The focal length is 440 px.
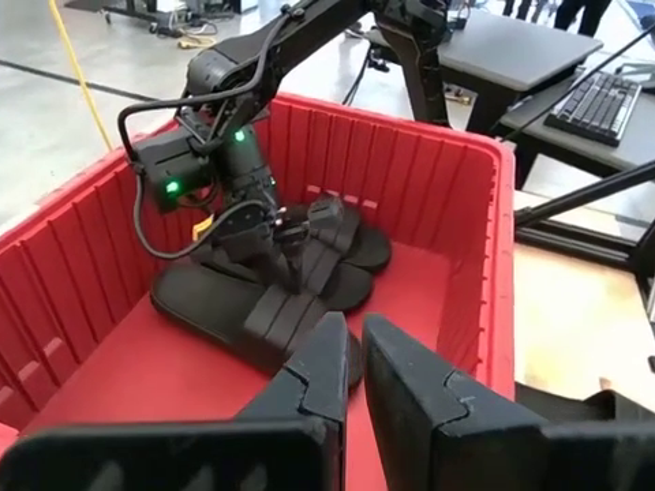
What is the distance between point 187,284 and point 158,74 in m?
3.391

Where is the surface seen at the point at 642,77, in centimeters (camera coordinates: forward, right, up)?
(134.7, 94.2, 50.5)

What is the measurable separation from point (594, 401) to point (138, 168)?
0.560 meters

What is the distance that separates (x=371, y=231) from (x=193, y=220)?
0.277 m

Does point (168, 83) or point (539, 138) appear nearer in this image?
point (539, 138)

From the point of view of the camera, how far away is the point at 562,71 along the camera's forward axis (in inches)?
45.82

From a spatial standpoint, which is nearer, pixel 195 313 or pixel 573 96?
pixel 195 313

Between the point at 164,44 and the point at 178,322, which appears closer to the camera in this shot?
the point at 178,322

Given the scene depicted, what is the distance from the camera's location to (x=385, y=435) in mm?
85

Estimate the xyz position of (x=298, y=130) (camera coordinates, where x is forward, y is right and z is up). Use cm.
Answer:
(67.0, -4.5, 17.4)

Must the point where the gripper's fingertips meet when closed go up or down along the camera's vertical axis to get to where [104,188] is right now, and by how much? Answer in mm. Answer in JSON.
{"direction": "up", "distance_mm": 80}

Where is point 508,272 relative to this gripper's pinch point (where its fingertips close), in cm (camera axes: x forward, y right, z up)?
(30.1, 15.9, -0.4)

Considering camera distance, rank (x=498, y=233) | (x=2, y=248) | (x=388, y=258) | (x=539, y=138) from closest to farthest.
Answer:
(x=2, y=248) → (x=498, y=233) → (x=388, y=258) → (x=539, y=138)

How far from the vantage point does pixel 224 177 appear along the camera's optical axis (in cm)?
45.9

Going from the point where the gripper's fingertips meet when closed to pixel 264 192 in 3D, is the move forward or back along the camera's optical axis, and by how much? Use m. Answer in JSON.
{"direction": "forward", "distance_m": 0.350}

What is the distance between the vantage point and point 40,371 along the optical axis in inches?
16.95

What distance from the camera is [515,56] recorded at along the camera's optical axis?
3.766 feet

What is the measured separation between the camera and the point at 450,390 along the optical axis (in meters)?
0.067

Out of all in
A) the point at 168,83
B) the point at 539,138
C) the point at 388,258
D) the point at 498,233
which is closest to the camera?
the point at 498,233

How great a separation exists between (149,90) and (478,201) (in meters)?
3.175

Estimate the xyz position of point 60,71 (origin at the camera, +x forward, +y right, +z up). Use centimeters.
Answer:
(326.0, -201.8, 131.5)

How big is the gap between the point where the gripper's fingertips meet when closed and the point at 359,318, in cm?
49.4

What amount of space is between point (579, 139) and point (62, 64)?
3.720 metres

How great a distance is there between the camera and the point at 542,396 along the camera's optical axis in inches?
20.99

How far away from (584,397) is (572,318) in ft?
0.460

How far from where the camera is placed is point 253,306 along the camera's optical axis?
1.793 feet

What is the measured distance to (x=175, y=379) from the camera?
0.494m
